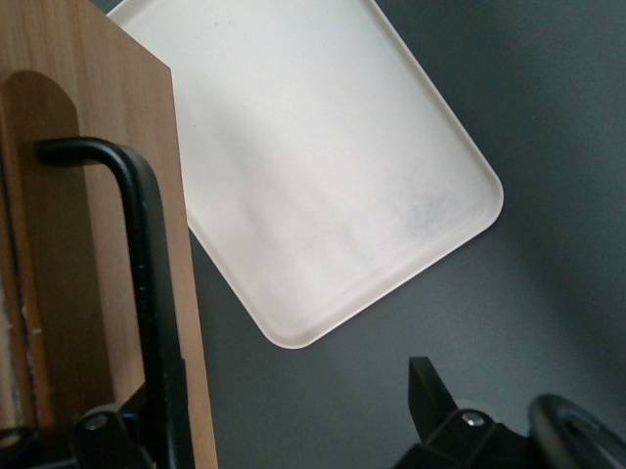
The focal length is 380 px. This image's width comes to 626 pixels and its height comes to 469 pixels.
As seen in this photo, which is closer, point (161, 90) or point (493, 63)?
point (161, 90)

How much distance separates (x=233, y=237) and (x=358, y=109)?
0.175 metres

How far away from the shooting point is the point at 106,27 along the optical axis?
170 millimetres

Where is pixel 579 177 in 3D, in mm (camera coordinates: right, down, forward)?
(239, -53, 342)

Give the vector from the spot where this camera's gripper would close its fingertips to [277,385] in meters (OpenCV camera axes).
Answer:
(-0.032, 0.103, 0.234)

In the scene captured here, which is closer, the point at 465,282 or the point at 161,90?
the point at 161,90

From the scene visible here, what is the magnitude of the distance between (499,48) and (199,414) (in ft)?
1.241

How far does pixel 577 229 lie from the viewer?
0.346 m

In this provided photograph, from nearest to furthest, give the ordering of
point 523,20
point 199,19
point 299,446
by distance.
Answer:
point 523,20
point 199,19
point 299,446

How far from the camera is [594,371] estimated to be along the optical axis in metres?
0.354

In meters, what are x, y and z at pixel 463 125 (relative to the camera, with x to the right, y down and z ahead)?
(0.135, -0.102, 0.349)

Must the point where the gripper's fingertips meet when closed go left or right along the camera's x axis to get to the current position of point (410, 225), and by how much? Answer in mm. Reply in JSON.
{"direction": "right", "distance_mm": 98}

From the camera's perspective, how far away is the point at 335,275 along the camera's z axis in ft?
1.222

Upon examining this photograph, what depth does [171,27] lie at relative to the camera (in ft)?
1.213

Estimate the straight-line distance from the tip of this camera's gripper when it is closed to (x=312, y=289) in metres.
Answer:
0.221

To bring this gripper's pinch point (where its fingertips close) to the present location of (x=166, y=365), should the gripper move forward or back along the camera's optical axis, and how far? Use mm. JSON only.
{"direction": "back", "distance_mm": 41}

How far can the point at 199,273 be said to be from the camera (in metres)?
0.387

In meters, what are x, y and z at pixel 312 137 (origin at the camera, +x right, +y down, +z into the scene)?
(-0.005, -0.094, 0.365)

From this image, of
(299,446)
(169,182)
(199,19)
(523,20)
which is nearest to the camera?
(169,182)

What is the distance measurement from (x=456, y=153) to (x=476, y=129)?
0.029 m

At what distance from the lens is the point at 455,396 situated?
37.1cm

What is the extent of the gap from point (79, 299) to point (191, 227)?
260 millimetres

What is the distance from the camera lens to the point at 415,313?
0.368 meters

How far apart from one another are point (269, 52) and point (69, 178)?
11.09 inches

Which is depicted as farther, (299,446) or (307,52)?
(299,446)

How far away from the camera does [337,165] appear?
1.195 feet

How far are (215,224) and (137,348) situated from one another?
0.230 meters
